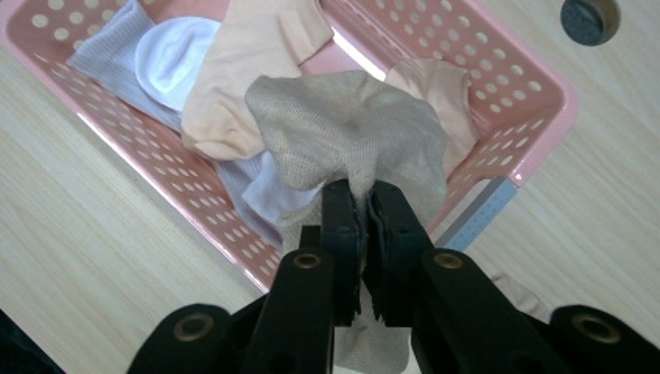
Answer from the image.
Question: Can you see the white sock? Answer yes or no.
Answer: yes

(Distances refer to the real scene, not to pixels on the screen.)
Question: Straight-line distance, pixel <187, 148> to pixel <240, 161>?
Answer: Somewhere around 4.0 centimeters.

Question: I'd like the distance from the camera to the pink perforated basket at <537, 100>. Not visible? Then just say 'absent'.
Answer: Roughly 21.7 centimeters.

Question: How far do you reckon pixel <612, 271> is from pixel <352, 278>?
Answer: Approximately 31.0 centimeters.

